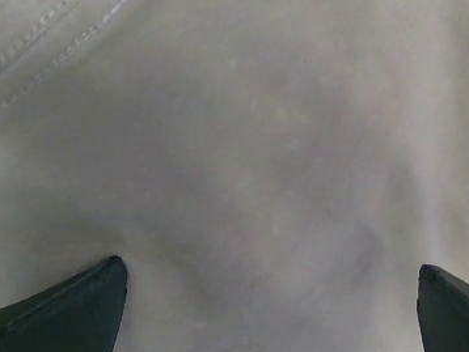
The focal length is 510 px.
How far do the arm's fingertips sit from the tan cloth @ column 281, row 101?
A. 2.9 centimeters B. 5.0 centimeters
B. 5.0 centimeters
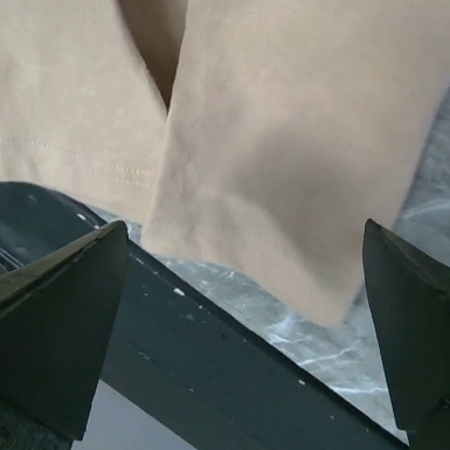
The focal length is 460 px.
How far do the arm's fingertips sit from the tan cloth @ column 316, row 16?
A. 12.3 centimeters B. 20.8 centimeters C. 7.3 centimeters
C. 7.3 centimeters
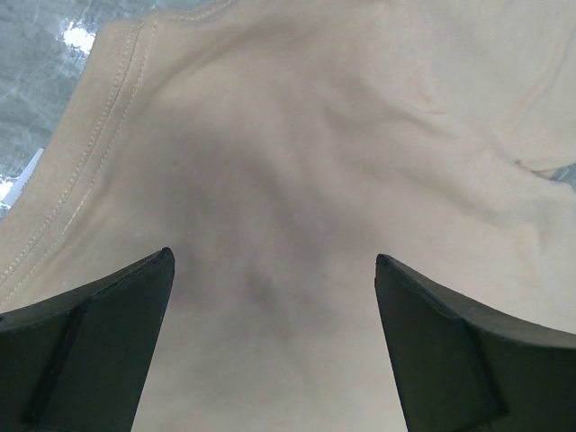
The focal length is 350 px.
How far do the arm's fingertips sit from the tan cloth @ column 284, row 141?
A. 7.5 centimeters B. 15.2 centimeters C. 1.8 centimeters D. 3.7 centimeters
A. 7.5 centimeters
